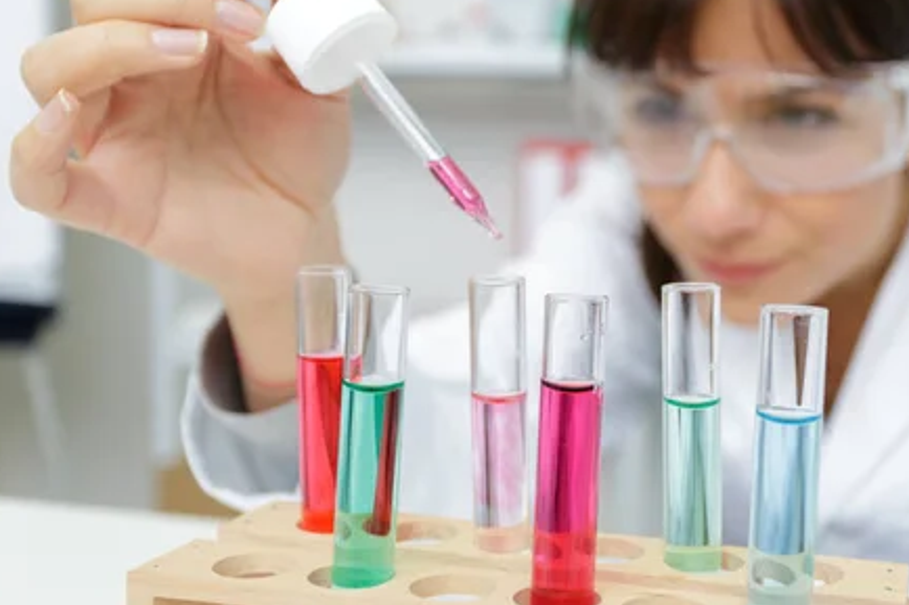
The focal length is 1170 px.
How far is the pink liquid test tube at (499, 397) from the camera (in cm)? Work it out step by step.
Endpoints: (497, 275), (500, 552)
Actual size ≈ 9.5 cm
Size in the image = √((500 − 497)² + (552 − 275)²) = 277 px
Depth = focal length × actual size / size in the image = 1170 × 9.5 / 277 = 40.1 cm
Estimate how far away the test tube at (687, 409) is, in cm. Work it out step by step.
Endpoints: (689, 282), (693, 571)
Actual size ≈ 9.6 cm
Size in the image = √((693 − 689)² + (571 − 282)²) = 289 px
Depth = focal length × actual size / size in the image = 1170 × 9.6 / 289 = 38.9 cm
